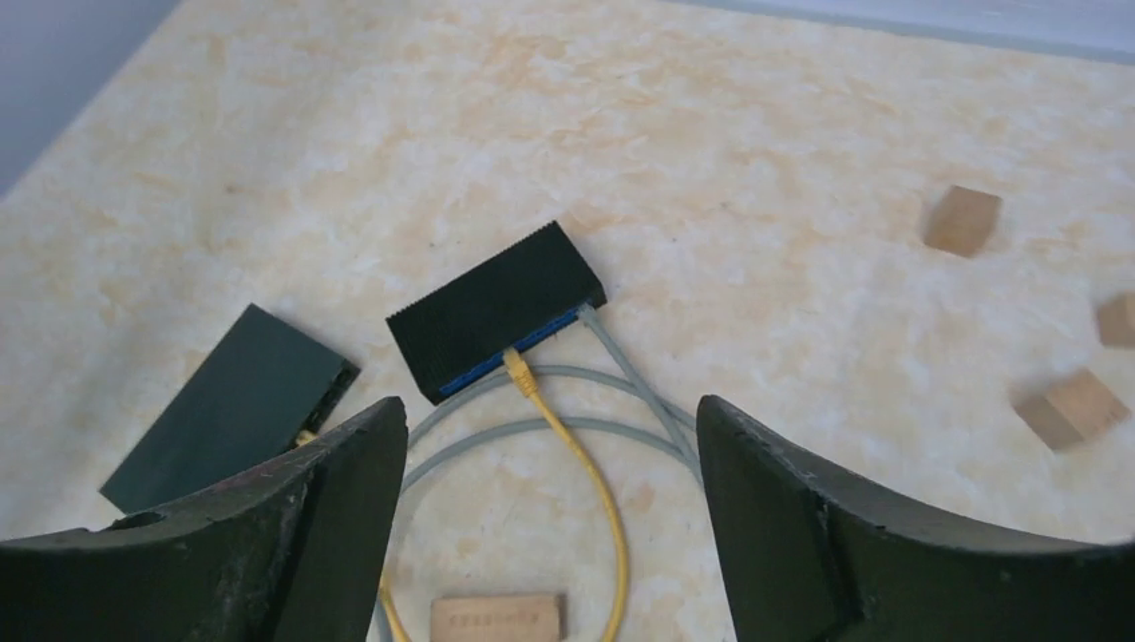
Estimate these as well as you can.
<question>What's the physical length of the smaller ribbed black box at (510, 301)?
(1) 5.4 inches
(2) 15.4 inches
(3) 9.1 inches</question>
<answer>1</answer>
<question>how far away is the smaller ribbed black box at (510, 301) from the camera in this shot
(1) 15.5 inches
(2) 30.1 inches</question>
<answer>1</answer>
